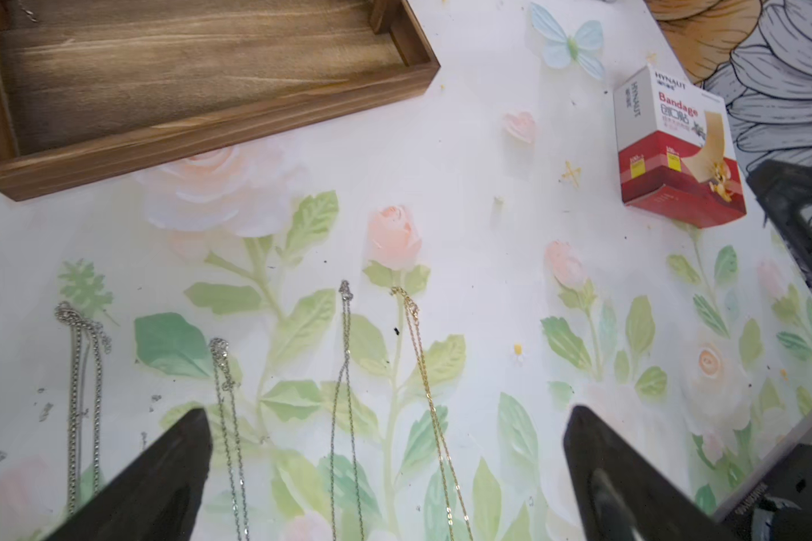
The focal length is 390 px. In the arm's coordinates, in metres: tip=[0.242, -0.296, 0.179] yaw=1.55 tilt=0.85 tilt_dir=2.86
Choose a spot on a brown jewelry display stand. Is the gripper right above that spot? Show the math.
Brown jewelry display stand: pixel (200, 41)
Where the gripper would land: (318, 388)
Error right in the image ≈ -0.106 m
Error up in the image ≈ 0.237 m
Image right, in the arm's axes = (cos(yaw), sin(yaw)) = (cos(1.55), sin(1.55)) = (0.021, 1.000)
Image up, in the arm's axes = (-sin(yaw), cos(yaw)) = (-1.000, 0.021)
Move = error right × image right + error up × image up = -0.106 × (0.021, 1.000) + 0.237 × (-1.000, 0.021) = (-0.239, -0.101) m
New position = tip + move = (0.242, -0.296) + (-0.239, -0.101) = (0.003, -0.397) m
Length of the move = √((-0.239)² + (-0.101)²) = 0.259 m
Lined up (within 0.02 m)? 0.259 ≥ 0.02, so no
